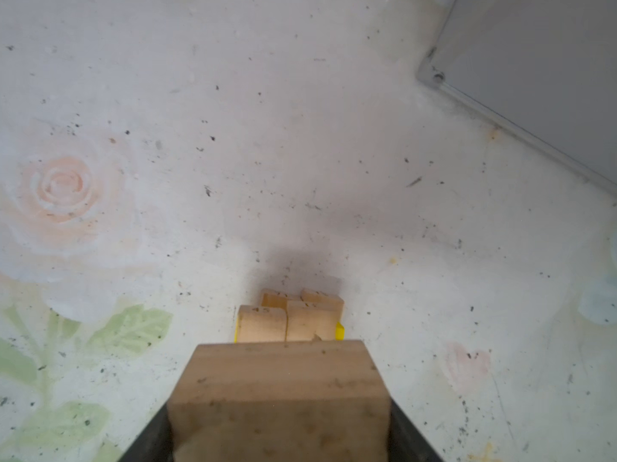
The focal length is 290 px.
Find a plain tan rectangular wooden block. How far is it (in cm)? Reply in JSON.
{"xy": [279, 411], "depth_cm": 7.8}
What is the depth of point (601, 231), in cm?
19.7
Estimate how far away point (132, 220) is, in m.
0.18
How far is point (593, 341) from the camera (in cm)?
20.2
